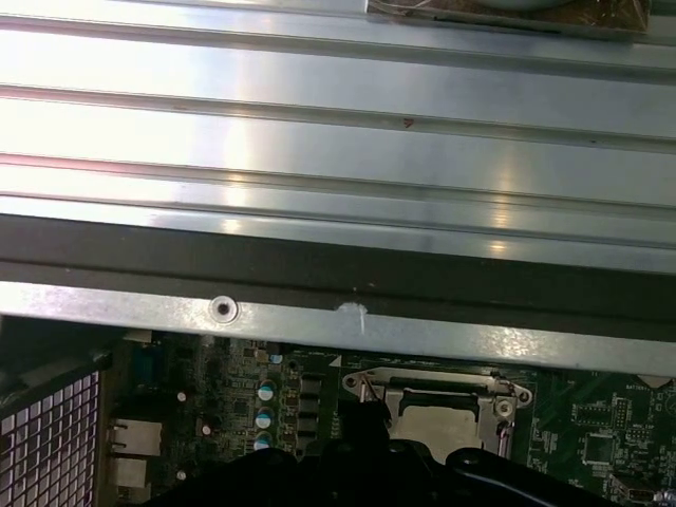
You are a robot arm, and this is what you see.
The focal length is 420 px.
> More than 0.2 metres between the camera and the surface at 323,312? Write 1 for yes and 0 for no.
0
